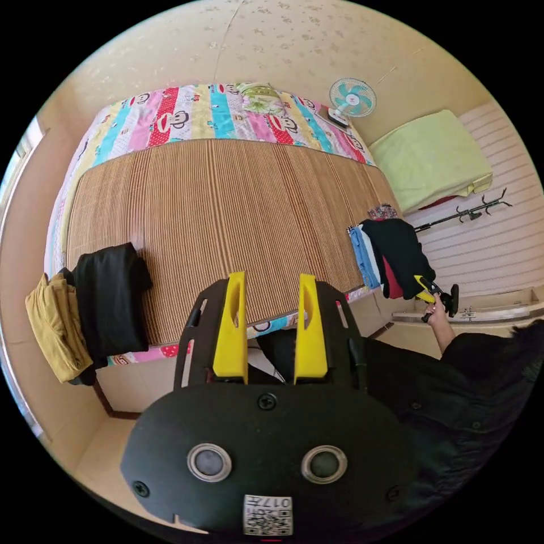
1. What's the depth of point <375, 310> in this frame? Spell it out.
one hundred sixty centimetres
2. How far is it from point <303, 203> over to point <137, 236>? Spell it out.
sixty-eight centimetres
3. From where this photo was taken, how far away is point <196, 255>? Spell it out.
forty-nine centimetres
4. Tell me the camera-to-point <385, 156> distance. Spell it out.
one hundred thirty-four centimetres
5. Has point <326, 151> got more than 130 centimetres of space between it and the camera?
no
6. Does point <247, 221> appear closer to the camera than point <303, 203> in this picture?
yes
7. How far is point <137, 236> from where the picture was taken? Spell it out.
forty-two centimetres
